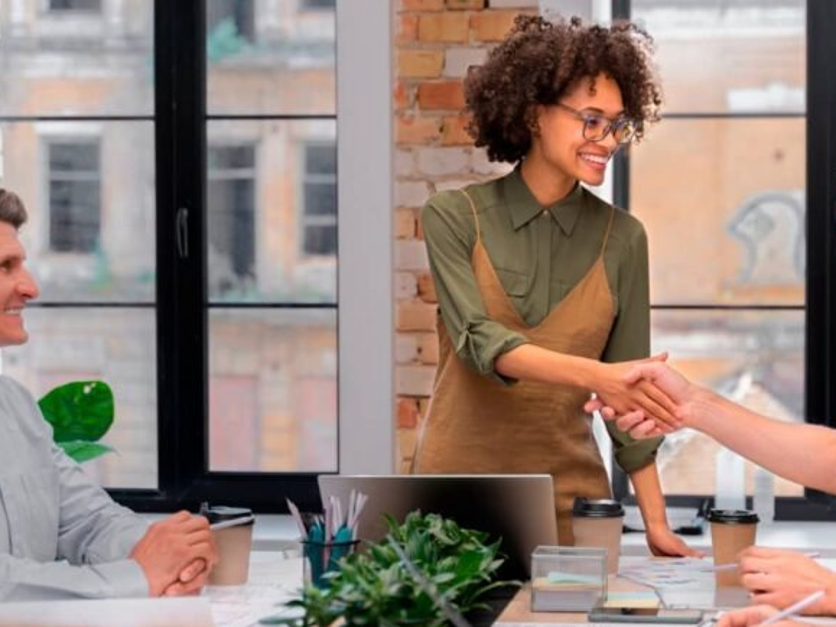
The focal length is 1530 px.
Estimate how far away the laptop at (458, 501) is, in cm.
231.1
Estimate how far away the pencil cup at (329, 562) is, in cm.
215.6
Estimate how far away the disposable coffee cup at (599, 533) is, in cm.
239.8
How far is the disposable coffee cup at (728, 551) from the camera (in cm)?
233.6
